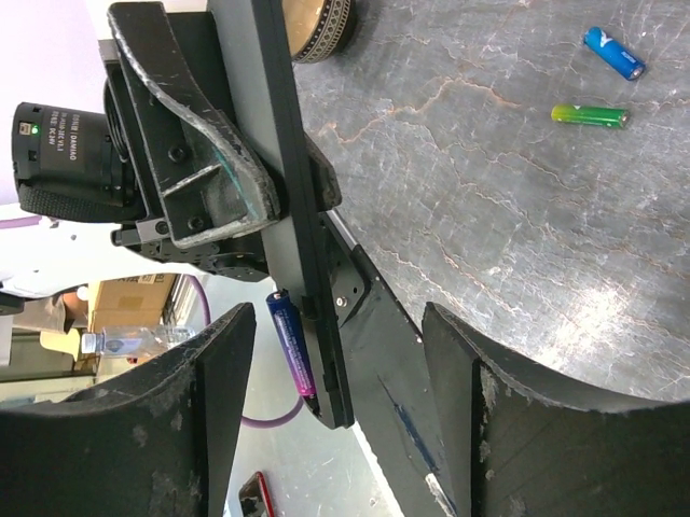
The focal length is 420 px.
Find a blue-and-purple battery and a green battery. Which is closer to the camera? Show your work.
Blue-and-purple battery: pixel (284, 312), depth ≈ 14.9 cm
Green battery: pixel (611, 117), depth ≈ 23.9 cm
Compare the depths: 14.9 < 23.9
Closer to the camera: blue-and-purple battery
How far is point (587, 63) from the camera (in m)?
0.262
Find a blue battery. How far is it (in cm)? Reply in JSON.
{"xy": [597, 40], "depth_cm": 24.8}
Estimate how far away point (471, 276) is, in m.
0.319
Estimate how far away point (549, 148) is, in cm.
27.8
